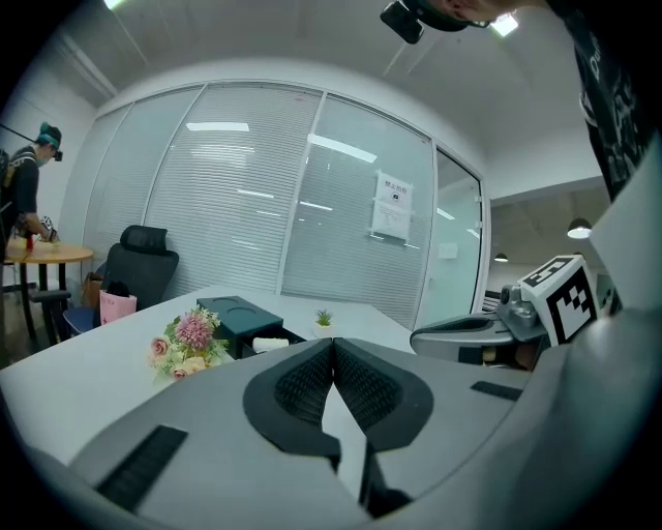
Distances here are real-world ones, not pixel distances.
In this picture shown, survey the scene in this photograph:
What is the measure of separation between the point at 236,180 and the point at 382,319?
1.222m

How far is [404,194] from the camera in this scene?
1.125 meters

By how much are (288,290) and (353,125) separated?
4.473ft

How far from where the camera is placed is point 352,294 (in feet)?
3.498

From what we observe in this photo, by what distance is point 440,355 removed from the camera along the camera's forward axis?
120 mm

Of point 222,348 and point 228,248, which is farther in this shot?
point 228,248

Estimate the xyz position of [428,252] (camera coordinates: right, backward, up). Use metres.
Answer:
(0.828, -1.208, 0.105)

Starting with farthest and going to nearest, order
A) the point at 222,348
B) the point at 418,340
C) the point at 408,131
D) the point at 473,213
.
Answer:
the point at 473,213 > the point at 408,131 > the point at 222,348 > the point at 418,340

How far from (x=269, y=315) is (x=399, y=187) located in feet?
4.102

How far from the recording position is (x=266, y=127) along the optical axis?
0.872 metres

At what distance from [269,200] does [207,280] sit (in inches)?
25.52

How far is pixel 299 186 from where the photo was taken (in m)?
0.932

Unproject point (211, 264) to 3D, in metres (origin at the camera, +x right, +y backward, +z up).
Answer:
(-0.758, -0.848, -0.001)

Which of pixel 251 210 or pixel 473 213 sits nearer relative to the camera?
pixel 251 210

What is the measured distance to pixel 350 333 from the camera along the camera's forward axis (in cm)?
55.1

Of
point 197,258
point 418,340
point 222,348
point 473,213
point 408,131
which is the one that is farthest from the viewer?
point 473,213

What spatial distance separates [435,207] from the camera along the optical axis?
120.9 centimetres

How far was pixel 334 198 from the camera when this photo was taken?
1.008m

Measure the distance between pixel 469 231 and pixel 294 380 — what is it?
2.322 meters

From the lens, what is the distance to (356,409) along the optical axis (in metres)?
0.072

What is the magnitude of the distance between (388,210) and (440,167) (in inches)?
42.62

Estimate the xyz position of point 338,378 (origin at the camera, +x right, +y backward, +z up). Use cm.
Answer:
(0.5, -9.6, -8.0)
